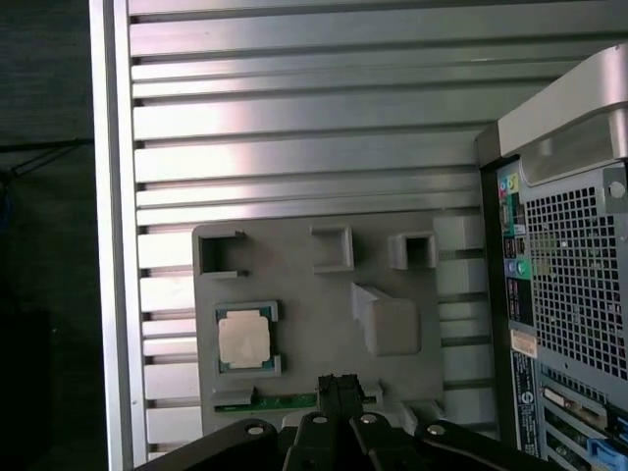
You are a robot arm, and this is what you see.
1. Which is nearer to us in this shot, the surface at (574, 88) or the surface at (259, 368)?
A) the surface at (259, 368)
B) the surface at (574, 88)
B)
2. Estimate the camera's range to the surface at (217, 45).
A) 17.3 cm
B) 12.0 cm
C) 36.4 cm
D) 25.1 cm
C)
3. the camera and the surface at (49, 97) less than 180 cm apart?
A) No
B) Yes
B)
4. How far is the surface at (539, 297) from where the picture was taken?
A) 29.0 cm
B) 14.1 cm
A)
5. Tell me how far into the scene the surface at (344, 119) sits, measured from the camera.
A) 8.2 cm
B) 36.1 cm
C) 17.2 cm
B)
6. Find out if the surface at (618, 233) is farther than 10 cm from the camera
A) No
B) Yes
B)
